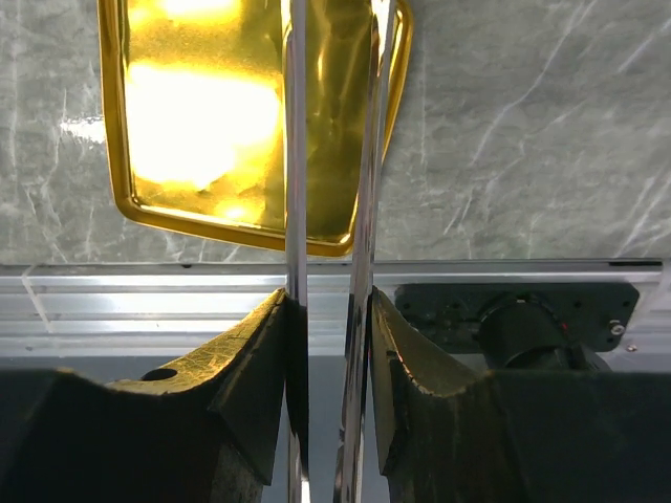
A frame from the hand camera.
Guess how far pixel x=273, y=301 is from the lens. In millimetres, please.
133

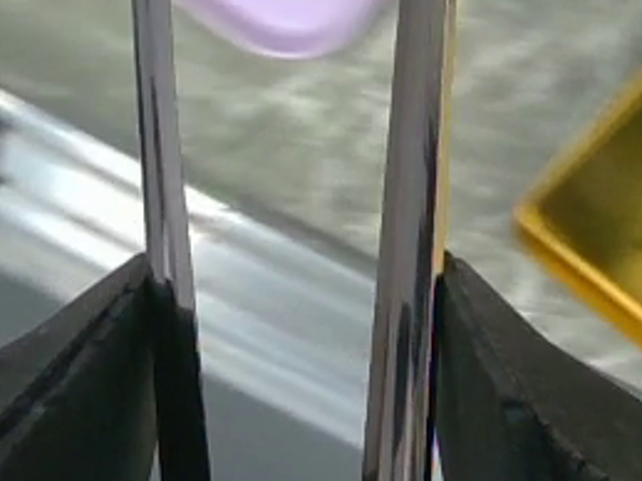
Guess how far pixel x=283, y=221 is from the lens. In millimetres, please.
416

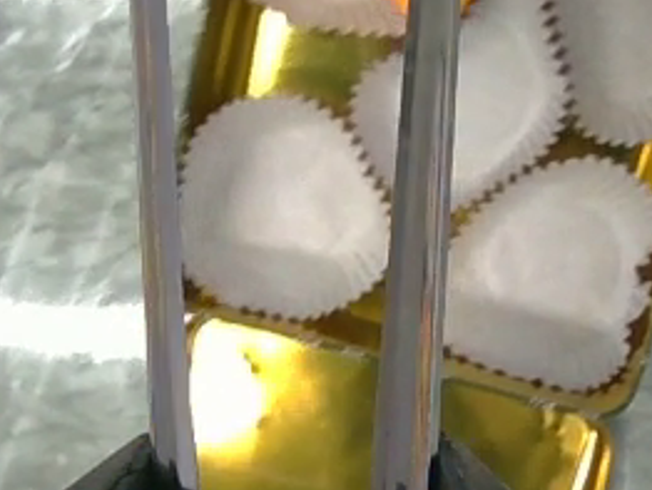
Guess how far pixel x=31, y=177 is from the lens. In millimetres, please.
385

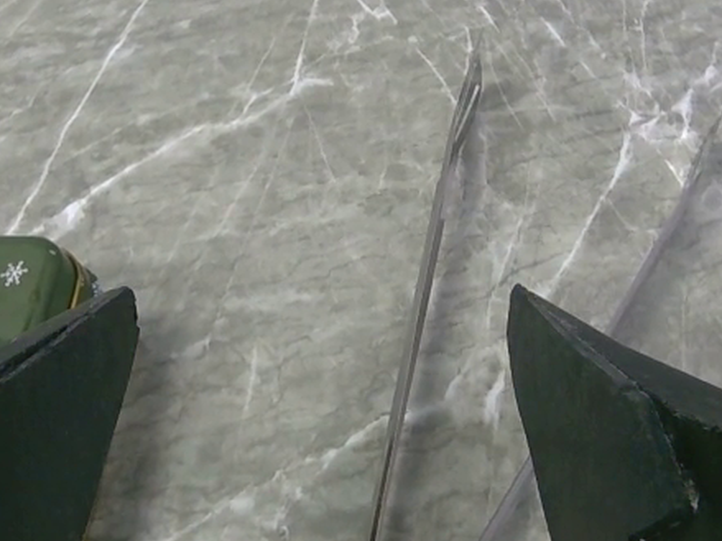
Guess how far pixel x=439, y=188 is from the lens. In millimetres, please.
303

